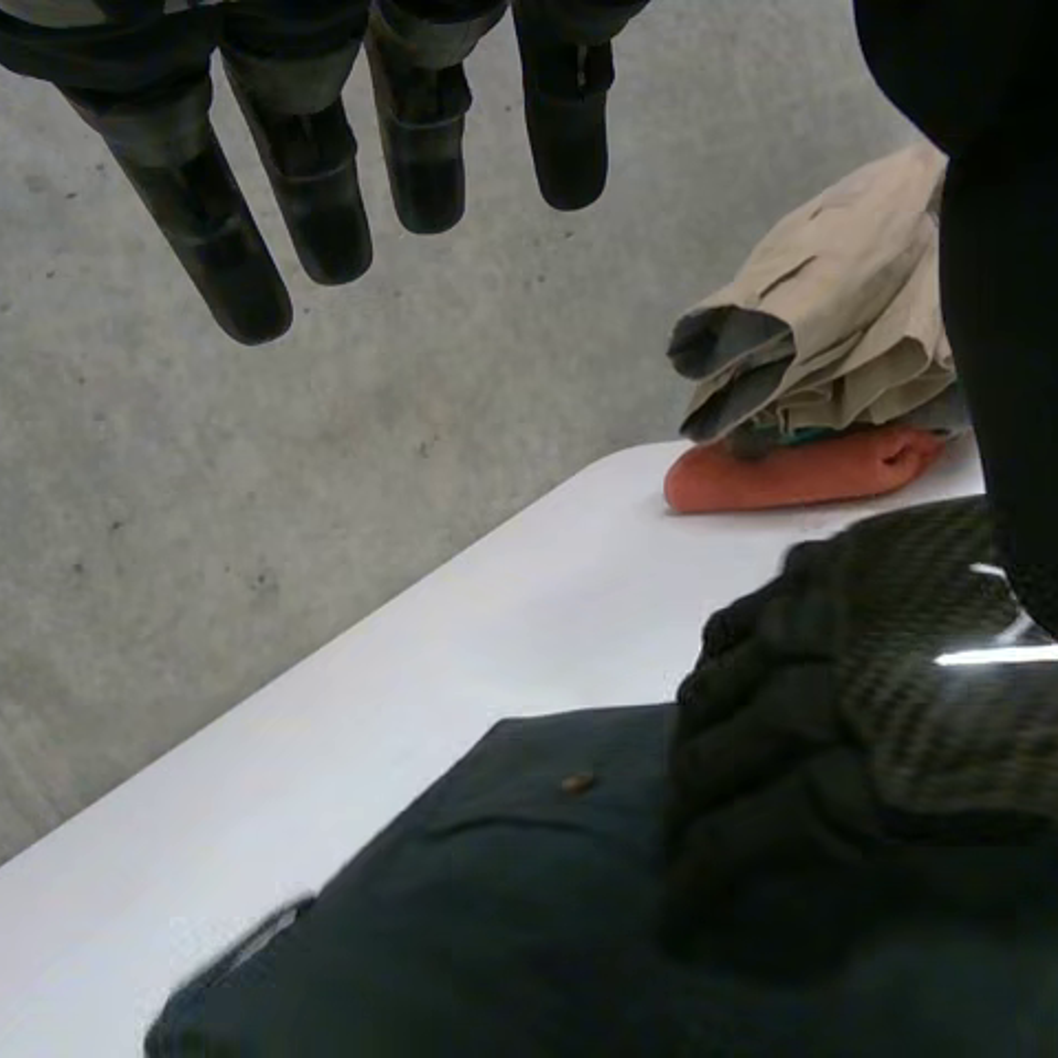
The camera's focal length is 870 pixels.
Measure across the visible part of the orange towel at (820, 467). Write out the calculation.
Actual size ≈ 20.9 cm
Edge pixels: (663, 485), (937, 454)
Size in pixels = √((937 - 663)² + (485 - 454)²) = 276 px
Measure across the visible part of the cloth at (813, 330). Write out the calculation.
Actual size ≈ 15.3 cm
Edge pixels: (803, 207), (821, 426)
Size in pixels = √((821 - 803)² + (426 - 207)²) = 220 px
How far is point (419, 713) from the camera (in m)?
0.546
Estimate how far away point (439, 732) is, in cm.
51.2
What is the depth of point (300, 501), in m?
0.739
